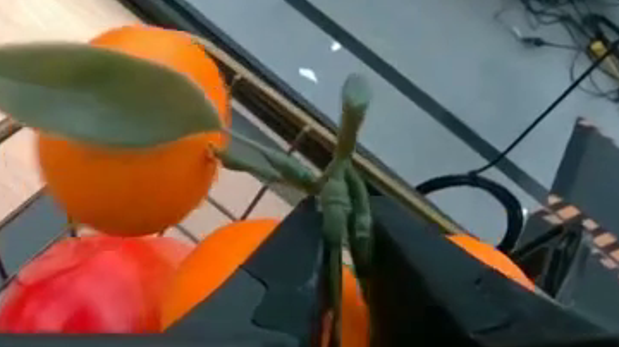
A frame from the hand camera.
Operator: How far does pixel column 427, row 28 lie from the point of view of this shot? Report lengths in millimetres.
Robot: 1914 millimetres
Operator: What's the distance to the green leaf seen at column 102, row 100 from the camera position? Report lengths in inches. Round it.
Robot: 4 inches
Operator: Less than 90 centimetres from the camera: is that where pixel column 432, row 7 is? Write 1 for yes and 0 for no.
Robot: 0
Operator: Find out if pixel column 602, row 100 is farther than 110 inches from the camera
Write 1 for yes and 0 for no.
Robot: 0
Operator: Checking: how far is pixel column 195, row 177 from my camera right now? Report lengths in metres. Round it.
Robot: 0.11 metres
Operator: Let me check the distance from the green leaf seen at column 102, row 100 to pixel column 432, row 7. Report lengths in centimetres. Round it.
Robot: 205 centimetres
